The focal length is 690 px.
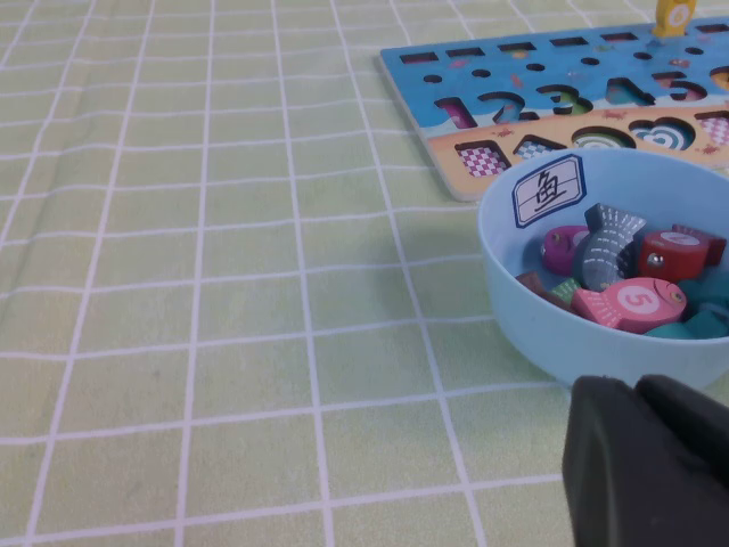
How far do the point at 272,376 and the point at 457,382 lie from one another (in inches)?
2.86

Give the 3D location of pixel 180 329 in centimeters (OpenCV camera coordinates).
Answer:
(-7.9, 2.1, 29.5)

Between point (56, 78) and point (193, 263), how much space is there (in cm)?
23.4

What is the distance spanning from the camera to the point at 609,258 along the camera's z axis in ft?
0.942

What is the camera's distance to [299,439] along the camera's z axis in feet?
0.828

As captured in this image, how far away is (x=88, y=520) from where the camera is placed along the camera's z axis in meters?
0.230

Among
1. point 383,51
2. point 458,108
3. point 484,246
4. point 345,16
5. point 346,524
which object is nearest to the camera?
point 346,524

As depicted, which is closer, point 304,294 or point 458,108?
point 304,294

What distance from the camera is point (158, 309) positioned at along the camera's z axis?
0.304 m

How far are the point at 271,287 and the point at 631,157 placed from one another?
0.557 ft

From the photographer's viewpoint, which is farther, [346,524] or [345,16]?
[345,16]

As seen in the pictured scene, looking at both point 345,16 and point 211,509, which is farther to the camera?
point 345,16

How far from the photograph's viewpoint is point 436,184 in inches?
14.68

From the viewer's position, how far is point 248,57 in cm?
49.5

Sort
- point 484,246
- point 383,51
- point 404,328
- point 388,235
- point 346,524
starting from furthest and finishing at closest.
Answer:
1. point 383,51
2. point 388,235
3. point 404,328
4. point 484,246
5. point 346,524

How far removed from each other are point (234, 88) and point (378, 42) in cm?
11.9

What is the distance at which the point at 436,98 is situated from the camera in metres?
0.437

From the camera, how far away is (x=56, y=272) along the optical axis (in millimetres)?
322

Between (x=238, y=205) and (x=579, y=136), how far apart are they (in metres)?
0.201

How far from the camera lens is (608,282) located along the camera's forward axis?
0.284 m

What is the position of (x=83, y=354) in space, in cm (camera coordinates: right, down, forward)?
(-11.5, 3.0, 28.5)

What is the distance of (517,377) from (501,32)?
0.338 m

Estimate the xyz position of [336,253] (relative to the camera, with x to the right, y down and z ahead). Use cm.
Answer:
(-1.4, -1.3, 33.0)
